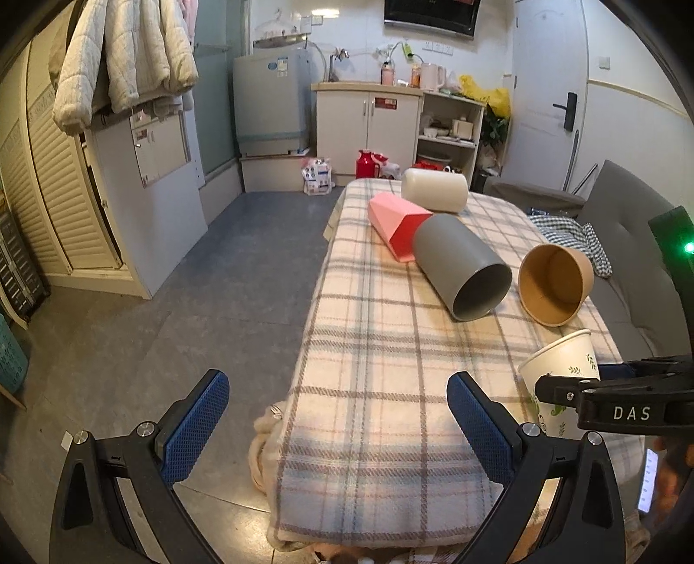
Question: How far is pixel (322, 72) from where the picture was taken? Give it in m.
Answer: 1.532

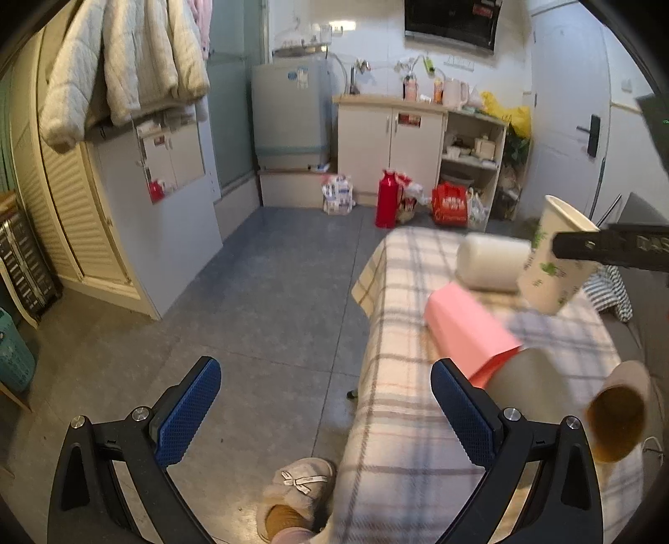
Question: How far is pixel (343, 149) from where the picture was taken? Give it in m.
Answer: 1.567

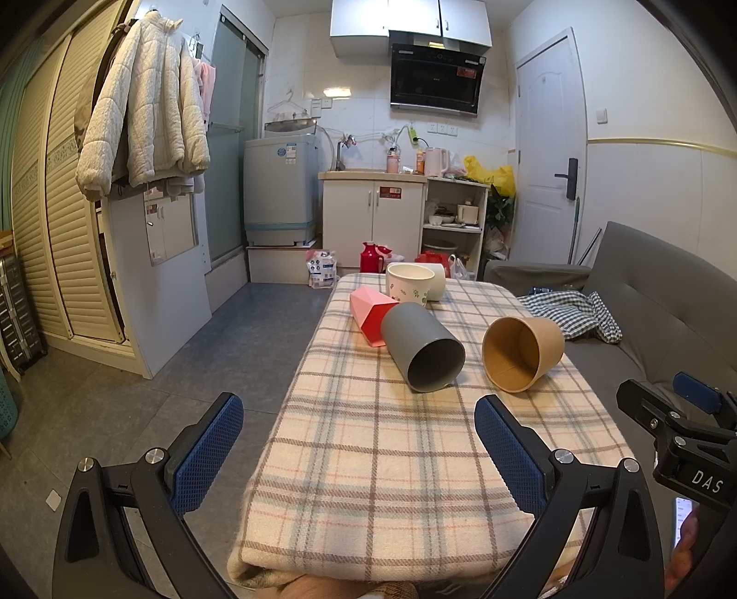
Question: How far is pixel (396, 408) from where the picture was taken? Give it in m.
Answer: 0.276

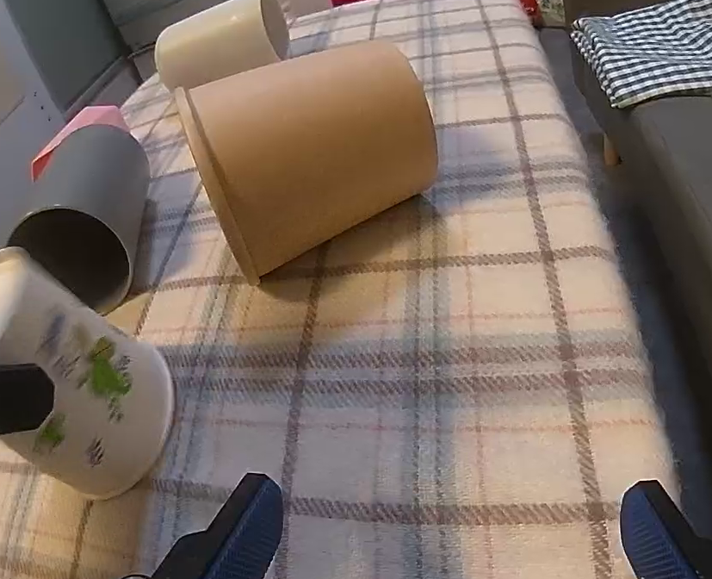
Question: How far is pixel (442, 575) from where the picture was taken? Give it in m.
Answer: 0.128

